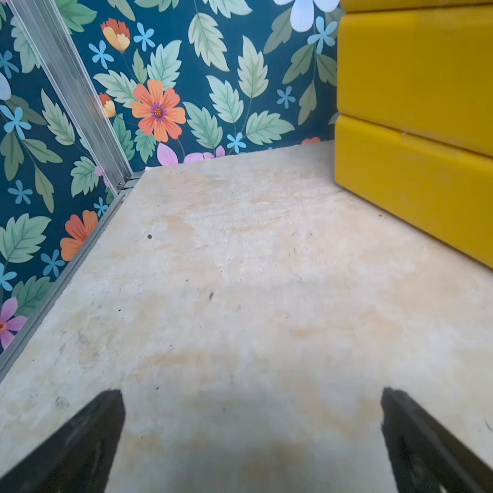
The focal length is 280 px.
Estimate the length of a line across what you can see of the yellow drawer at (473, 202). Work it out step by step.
Real size ~ 7.1 cm
Edges: (461, 250), (486, 156)
Size in pixels = sqrt((486 - 461)**2 + (250 - 156)**2) = 97 px
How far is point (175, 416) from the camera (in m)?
0.180
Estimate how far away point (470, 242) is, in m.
0.217
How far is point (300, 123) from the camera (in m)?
0.434
